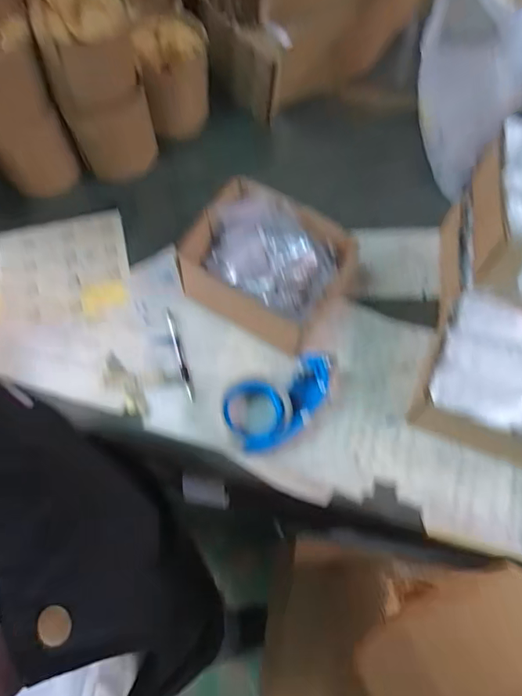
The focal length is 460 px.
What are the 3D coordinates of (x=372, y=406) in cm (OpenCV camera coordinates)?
(14.1, 7.6, 59.4)

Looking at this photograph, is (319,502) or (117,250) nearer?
(319,502)

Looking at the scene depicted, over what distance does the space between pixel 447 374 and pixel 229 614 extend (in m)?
0.911

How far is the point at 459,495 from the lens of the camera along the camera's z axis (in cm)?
54.3

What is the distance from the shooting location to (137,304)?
24.84 inches

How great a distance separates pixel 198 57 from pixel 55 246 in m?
0.360

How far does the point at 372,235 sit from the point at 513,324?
0.740 feet

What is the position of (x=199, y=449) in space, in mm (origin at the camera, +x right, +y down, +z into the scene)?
(-78, 128, 563)

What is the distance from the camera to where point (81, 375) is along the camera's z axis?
1.953 ft

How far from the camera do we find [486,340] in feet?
1.784

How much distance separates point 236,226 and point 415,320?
0.265m

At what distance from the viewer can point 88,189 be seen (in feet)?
2.380

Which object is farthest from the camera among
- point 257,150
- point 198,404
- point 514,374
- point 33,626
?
point 257,150

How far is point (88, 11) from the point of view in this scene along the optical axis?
23.46 inches

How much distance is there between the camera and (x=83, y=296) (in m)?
0.653

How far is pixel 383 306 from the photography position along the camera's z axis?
0.635 m

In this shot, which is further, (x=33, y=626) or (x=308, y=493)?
(x=308, y=493)

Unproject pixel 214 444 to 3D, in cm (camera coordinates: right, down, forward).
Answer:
(-5.9, 12.1, 56.0)

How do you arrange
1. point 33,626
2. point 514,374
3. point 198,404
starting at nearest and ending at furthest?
point 33,626 < point 514,374 < point 198,404

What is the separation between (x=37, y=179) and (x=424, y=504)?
0.697 meters

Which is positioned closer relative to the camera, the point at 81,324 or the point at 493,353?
the point at 493,353

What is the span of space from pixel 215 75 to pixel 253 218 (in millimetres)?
306

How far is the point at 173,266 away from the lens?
0.656m
